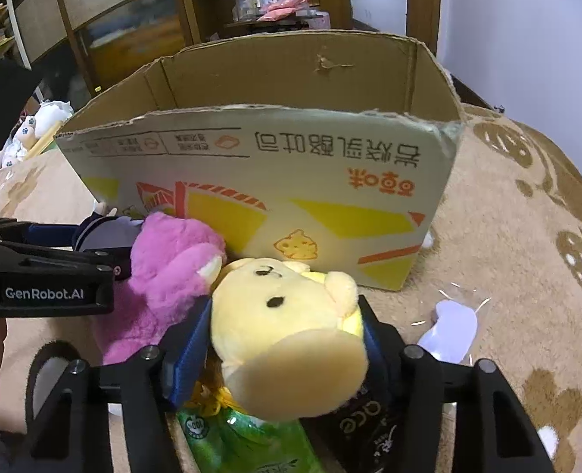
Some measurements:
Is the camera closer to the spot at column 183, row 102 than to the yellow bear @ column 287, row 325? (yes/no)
no

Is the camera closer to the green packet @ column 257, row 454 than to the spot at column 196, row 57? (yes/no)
yes

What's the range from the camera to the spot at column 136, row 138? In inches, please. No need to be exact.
The spot at column 136, row 138 sits about 4 inches away.

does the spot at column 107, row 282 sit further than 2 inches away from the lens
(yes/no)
yes

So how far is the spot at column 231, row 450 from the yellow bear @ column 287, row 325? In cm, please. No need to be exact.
It's about 7 centimeters.

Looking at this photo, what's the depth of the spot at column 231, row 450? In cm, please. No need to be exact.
Estimated at 8 centimeters.

